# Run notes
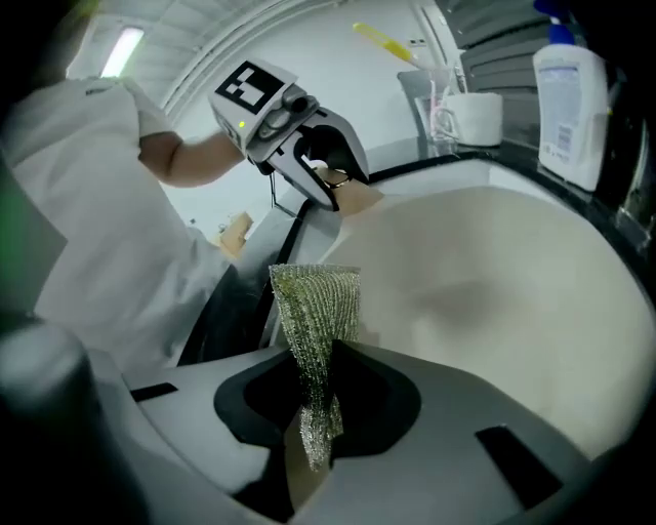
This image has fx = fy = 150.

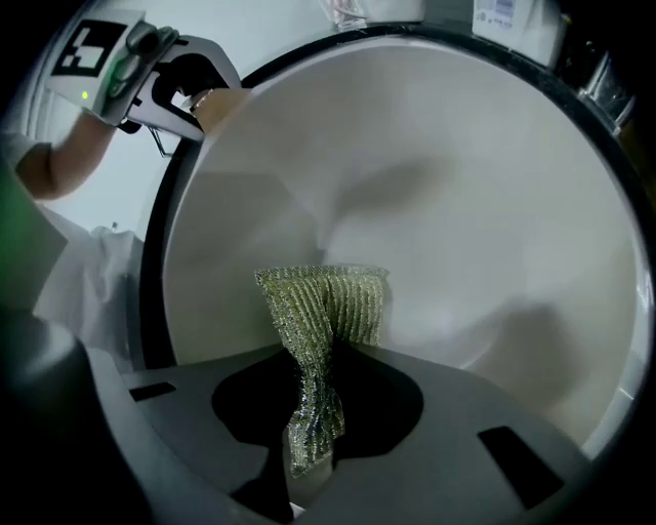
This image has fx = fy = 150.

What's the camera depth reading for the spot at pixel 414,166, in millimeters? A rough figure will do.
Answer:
Around 112 millimetres
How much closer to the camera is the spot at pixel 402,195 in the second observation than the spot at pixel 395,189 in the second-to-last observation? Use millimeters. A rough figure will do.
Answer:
91 millimetres
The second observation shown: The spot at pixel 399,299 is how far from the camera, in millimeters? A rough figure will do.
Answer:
Around 108 millimetres
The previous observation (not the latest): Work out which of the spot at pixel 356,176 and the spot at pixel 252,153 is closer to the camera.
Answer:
The spot at pixel 252,153
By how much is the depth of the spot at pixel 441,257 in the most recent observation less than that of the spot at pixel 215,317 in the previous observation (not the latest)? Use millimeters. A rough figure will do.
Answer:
24 millimetres
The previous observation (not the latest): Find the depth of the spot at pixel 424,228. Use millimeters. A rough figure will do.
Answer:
Around 137 millimetres
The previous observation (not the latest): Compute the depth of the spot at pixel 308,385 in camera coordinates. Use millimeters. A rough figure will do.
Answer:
Around 83 millimetres
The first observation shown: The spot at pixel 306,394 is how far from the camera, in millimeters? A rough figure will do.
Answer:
Around 83 millimetres
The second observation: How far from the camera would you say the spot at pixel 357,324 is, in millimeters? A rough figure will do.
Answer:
Around 110 millimetres
